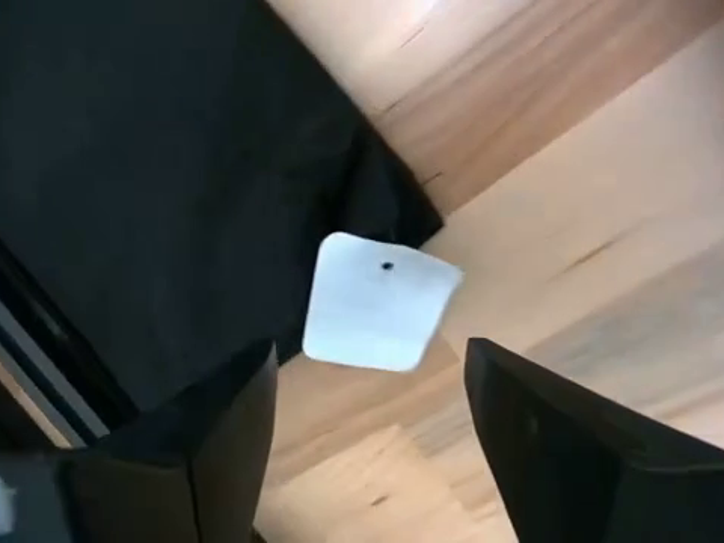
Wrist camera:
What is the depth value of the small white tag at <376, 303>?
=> 13.7 cm
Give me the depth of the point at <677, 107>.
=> 11.4 cm
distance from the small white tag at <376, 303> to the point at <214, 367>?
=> 5.9 cm
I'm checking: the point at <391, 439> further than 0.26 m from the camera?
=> no
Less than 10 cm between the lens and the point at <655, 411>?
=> no
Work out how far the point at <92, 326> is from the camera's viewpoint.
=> 15.6 cm
